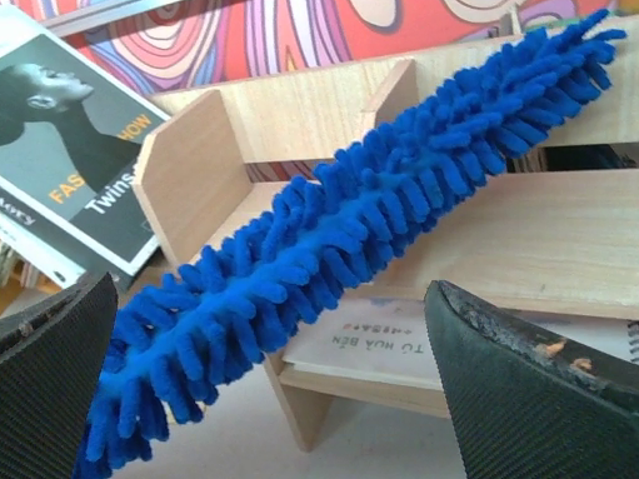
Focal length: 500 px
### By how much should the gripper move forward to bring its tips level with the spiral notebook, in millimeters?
I'd say 129 mm.

